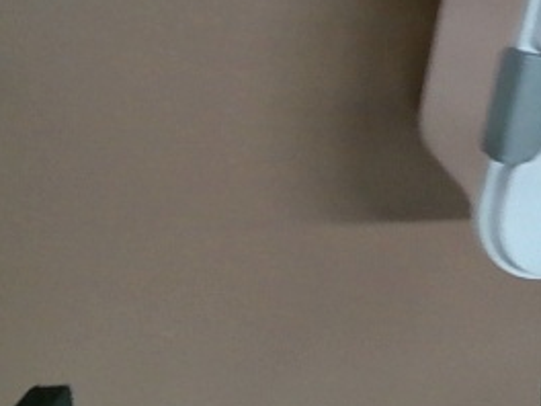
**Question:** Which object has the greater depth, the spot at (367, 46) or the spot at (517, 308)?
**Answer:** The spot at (517, 308)

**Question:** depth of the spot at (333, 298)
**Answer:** 63.7 centimeters

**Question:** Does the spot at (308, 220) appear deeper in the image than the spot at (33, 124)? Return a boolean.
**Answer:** True

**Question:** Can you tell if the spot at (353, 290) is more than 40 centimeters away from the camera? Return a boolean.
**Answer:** True

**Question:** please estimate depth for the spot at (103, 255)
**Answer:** 55.7 centimeters

